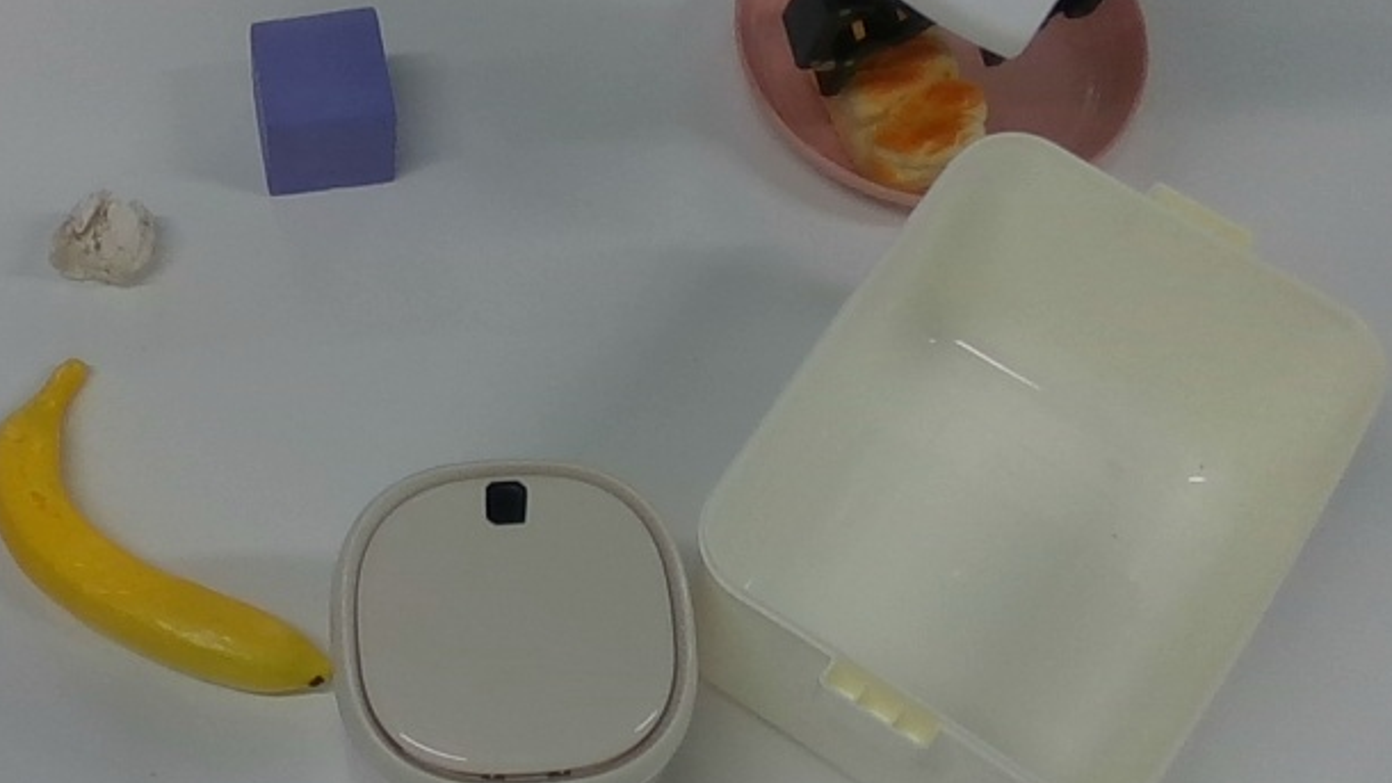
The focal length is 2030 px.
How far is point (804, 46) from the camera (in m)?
0.90
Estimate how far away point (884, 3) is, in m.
0.90
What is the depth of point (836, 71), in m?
0.94
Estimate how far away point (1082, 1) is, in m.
0.91
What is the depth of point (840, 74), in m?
0.94
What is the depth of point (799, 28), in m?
0.91
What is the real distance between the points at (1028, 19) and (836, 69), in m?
0.18
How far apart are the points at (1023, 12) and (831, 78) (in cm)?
19.3
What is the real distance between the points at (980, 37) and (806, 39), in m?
0.14
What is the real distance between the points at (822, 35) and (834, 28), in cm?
0.7
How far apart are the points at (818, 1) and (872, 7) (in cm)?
3.7
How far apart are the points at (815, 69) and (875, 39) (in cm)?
4.6
